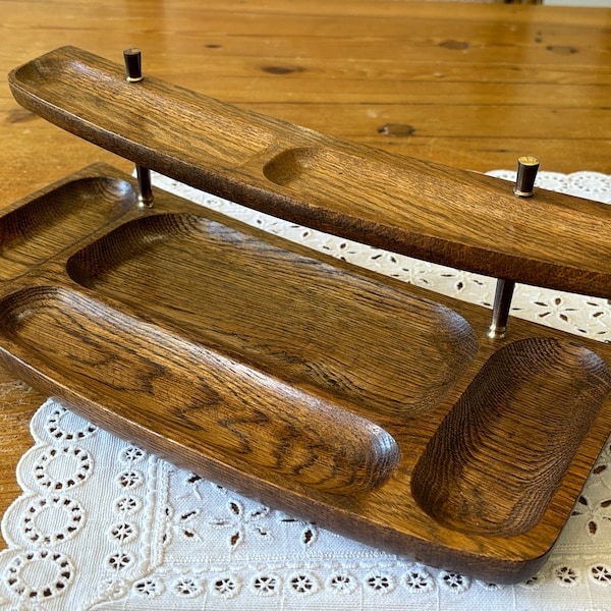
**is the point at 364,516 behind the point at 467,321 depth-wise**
no

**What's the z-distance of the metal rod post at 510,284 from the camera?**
about 24.6 inches

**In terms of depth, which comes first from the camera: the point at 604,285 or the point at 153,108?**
the point at 604,285

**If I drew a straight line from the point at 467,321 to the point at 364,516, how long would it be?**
about 5.1 inches

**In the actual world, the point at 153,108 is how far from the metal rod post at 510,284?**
about 7.7 inches

